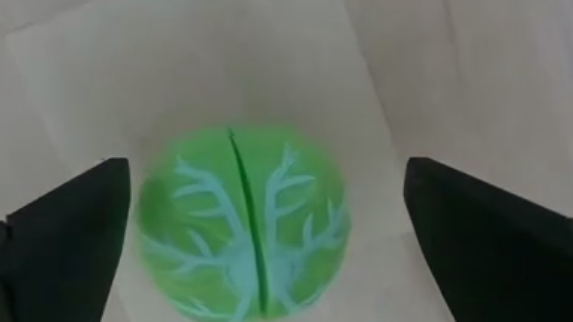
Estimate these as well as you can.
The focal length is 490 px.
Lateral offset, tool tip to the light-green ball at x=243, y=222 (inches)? 0.3 inches left
